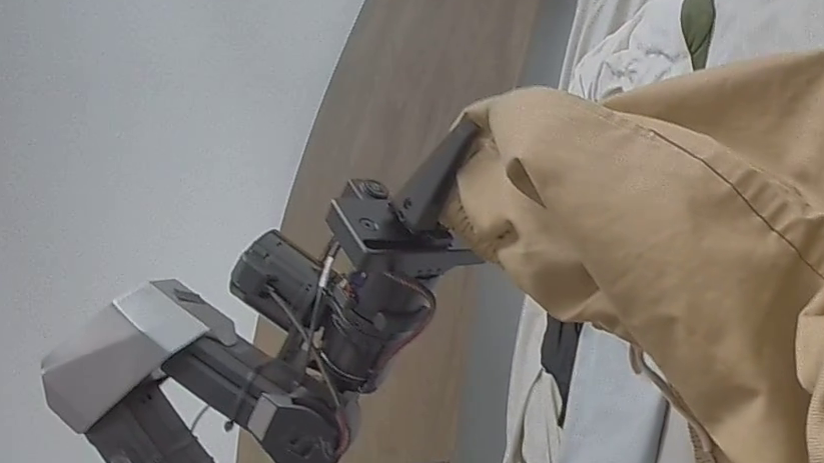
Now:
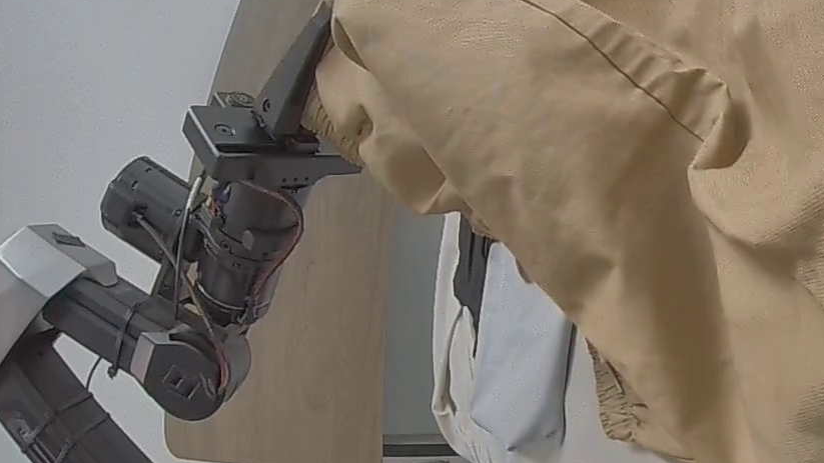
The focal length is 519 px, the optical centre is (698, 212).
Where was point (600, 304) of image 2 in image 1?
[739, 422]
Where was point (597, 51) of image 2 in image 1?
[739, 196]
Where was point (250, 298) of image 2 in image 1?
[373, 371]
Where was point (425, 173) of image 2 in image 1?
[571, 287]
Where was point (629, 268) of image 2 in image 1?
[771, 396]
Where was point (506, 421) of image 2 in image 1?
out of view
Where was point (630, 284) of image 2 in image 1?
[770, 409]
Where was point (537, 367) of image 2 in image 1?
[629, 444]
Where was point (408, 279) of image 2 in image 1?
[486, 339]
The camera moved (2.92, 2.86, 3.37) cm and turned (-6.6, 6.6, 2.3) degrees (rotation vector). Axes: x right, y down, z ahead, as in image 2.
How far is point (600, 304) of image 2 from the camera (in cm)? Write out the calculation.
In image 1: (739, 422)
Lens distortion: too large to triangulate
Depth by eye: about 16.4 cm
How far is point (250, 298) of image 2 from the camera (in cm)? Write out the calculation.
In image 1: (373, 371)
Lens distortion: too large to triangulate
Depth by eye: about 26.9 cm
